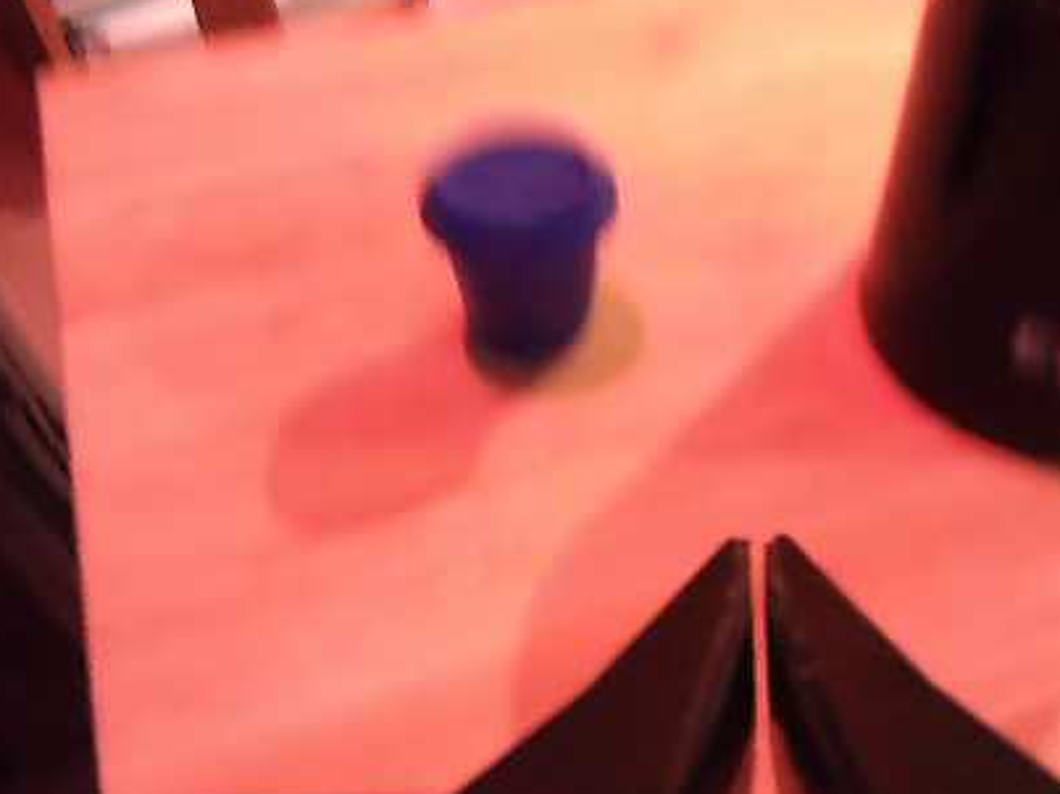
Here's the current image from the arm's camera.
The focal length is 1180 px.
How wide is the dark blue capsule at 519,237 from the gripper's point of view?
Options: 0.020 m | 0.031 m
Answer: 0.031 m
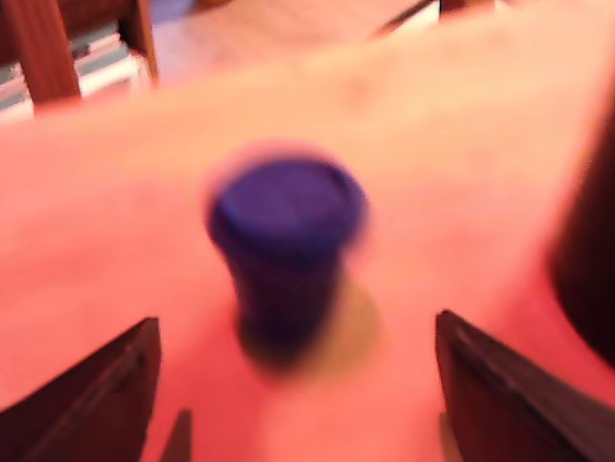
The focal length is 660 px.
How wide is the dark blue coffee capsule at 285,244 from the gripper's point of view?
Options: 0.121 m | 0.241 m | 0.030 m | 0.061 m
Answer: 0.030 m
